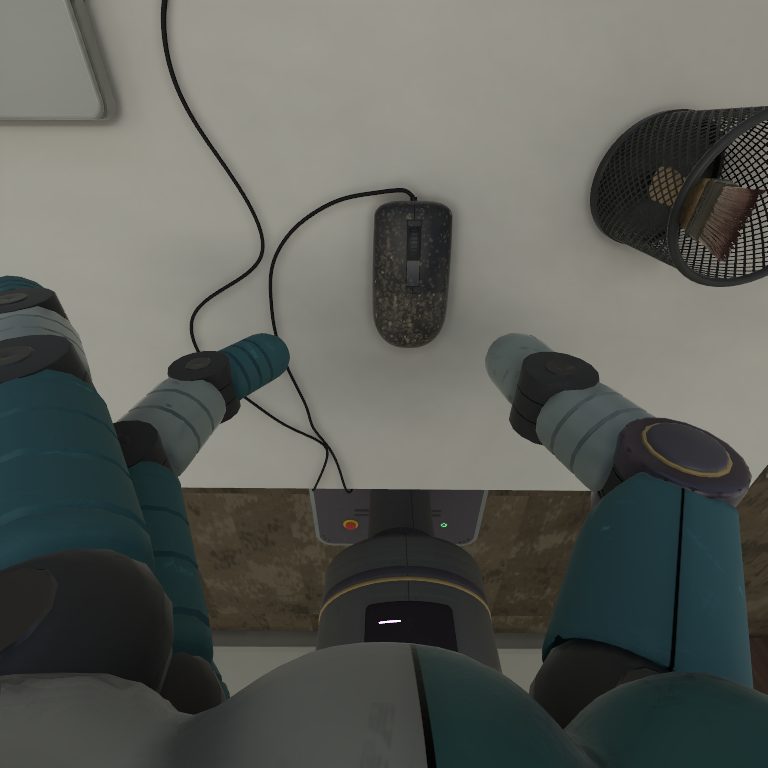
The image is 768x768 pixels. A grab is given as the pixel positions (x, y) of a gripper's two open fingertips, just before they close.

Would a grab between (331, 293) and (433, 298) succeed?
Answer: No

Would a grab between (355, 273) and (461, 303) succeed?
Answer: Yes

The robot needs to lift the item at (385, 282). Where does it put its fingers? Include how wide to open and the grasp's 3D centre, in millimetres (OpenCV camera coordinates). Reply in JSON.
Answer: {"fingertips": [[358, 276], [461, 276]], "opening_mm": 79, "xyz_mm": [20, -83, 291]}

